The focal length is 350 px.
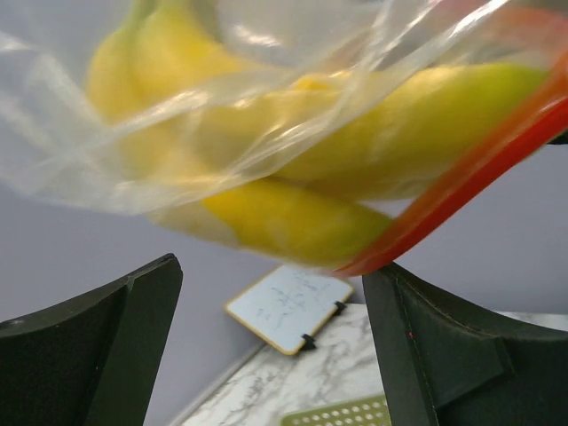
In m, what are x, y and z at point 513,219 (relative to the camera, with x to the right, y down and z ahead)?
(0.433, 0.004, 0.660)

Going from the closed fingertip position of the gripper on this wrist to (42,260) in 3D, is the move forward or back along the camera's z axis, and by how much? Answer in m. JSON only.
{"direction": "forward", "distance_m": 0.443}

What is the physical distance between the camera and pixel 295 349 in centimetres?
76.1

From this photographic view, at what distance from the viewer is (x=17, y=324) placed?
0.239 ft

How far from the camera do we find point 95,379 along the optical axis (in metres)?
0.082

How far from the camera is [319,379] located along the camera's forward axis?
0.682 meters

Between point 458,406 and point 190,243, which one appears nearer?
point 458,406

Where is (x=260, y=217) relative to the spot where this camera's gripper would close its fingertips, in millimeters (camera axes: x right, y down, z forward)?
(-1, -18, -42)

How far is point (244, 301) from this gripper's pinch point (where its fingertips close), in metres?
0.749

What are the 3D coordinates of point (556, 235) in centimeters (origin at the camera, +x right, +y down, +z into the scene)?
(48.9, 3.2, 62.6)

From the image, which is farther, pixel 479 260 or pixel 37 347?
pixel 479 260

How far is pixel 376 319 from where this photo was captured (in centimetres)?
12.9

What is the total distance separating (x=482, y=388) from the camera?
0.200 ft

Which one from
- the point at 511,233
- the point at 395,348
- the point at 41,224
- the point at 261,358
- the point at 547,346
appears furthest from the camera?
the point at 261,358

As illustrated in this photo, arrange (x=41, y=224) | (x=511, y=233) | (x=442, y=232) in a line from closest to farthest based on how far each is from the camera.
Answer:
(x=41, y=224) → (x=511, y=233) → (x=442, y=232)

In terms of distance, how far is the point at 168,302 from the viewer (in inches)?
5.17

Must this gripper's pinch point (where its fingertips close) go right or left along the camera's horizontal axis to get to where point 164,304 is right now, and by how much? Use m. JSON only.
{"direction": "left", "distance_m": 0.038}

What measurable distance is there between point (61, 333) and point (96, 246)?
66.7 cm

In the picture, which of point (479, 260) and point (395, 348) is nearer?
point (395, 348)

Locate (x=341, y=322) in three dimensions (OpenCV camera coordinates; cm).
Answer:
(13.3, 25.8, 85.6)

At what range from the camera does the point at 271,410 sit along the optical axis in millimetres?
642

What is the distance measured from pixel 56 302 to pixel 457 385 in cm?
69.5

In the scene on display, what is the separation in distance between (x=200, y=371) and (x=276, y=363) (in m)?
0.173

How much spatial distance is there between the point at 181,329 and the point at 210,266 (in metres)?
0.157

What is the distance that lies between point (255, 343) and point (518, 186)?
0.688 meters

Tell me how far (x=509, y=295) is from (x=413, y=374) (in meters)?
0.755

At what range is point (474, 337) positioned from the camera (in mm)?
62
